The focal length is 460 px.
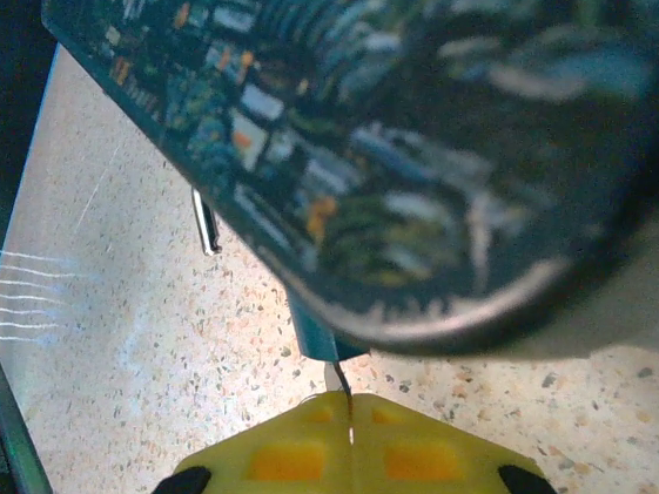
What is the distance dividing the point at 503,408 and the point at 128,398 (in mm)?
183

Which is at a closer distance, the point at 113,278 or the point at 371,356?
the point at 371,356

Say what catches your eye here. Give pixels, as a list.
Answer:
- key (340, 377)

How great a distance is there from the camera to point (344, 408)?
0.083 m

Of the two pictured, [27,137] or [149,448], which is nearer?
[149,448]

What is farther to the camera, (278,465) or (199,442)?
(199,442)

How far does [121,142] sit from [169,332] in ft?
0.515

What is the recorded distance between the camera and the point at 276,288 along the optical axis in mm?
152

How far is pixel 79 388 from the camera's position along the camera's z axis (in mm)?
265

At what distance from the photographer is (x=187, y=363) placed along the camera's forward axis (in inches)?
7.24

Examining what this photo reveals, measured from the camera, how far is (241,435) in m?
0.074

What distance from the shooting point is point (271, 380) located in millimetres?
145

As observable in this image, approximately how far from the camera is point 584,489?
7.8 centimetres

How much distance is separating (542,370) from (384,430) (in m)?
0.035

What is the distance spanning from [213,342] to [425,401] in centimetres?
9.5

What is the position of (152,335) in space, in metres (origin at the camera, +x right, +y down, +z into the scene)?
(-0.081, 0.040, 0.211)

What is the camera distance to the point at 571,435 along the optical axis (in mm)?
81

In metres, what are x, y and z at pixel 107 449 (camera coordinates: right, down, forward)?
(-0.106, 0.097, 0.222)
